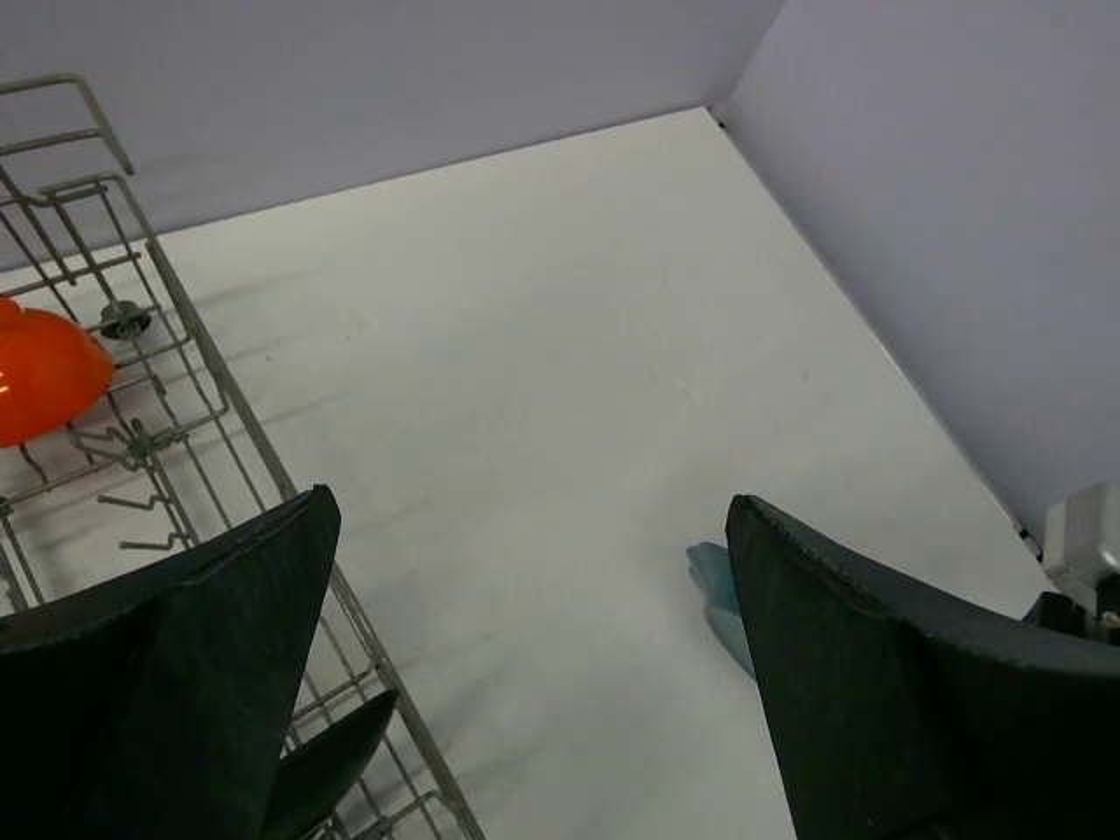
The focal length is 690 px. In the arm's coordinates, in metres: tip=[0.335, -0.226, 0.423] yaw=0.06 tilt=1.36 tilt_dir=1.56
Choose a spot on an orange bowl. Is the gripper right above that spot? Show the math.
Orange bowl: at (56, 371)
Spot straight below the gripper: (391, 688)
Error right in the picture: about -0.231 m
Error up in the picture: about 0.163 m
Picture right, in the arm's axes = (cos(yaw), sin(yaw)) = (cos(0.06), sin(0.06)) = (0.998, 0.060)
Picture up, in the arm's axes = (-sin(yaw), cos(yaw)) = (-0.060, 0.998)
Move = error right * picture right + error up * picture up = -0.231 * (0.998, 0.060) + 0.163 * (-0.060, 0.998) = (-0.240, 0.149) m
Target = tip + move = (0.335, -0.226) + (-0.240, 0.149) = (0.095, -0.077) m
Length of the move = sqrt((-0.240)^2 + 0.149^2) = 0.282 m
Lined up (within 0.02 m)? 0.282 >= 0.02, so no
